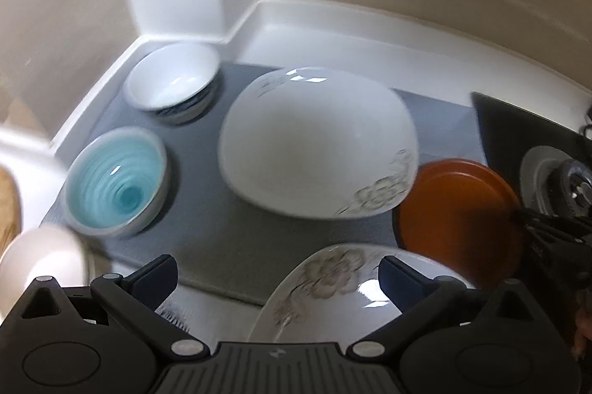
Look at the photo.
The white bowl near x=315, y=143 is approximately 20.9 cm in width.
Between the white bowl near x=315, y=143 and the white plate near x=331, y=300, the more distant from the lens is the white bowl.
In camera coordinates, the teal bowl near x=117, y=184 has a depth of 31.6 cm.
